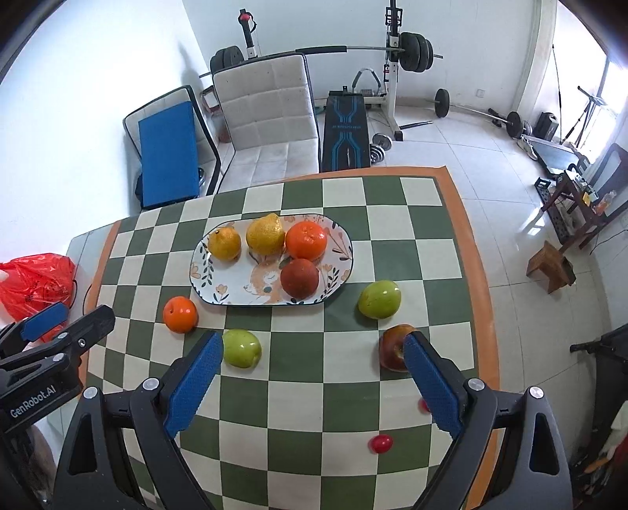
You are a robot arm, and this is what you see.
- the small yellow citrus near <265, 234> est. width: 5.9 cm.
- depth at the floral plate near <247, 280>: 38.3 cm.
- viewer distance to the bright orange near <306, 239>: 34.5 cm.
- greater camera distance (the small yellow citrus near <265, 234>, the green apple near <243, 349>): The small yellow citrus.
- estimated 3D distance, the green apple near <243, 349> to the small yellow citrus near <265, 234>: 16.7 cm.
